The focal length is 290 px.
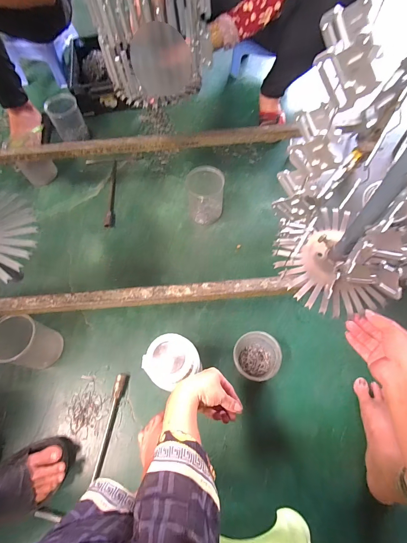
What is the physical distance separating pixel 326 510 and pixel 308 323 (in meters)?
0.375

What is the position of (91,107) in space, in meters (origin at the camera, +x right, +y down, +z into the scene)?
(-0.428, -0.628, 1.112)

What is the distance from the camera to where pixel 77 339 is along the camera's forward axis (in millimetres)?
745

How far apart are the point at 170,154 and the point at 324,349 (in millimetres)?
796

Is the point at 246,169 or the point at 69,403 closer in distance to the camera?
the point at 69,403

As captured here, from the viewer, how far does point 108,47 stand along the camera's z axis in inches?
23.31

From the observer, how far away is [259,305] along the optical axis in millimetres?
760

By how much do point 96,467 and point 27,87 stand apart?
5.029ft

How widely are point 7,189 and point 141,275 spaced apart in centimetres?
61.0

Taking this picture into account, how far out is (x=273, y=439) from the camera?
61.3cm

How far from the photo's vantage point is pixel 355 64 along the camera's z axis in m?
0.223

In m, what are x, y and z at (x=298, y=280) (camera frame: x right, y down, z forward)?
(0.155, 0.015, 0.476)

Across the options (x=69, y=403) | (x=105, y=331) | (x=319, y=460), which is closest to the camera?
(x=319, y=460)

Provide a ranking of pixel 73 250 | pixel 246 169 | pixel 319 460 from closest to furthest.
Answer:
pixel 319 460, pixel 73 250, pixel 246 169

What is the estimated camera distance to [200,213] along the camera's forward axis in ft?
2.909

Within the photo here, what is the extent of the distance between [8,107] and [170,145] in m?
0.691

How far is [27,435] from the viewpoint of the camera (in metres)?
0.638

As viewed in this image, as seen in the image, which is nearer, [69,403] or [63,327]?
[69,403]

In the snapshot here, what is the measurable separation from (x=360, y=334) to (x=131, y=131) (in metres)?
1.084

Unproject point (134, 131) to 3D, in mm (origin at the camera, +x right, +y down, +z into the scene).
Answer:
(-272, -548, 1140)

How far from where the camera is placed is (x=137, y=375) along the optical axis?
68.1cm

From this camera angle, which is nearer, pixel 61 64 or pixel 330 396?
pixel 330 396

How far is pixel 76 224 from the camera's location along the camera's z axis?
0.898 metres
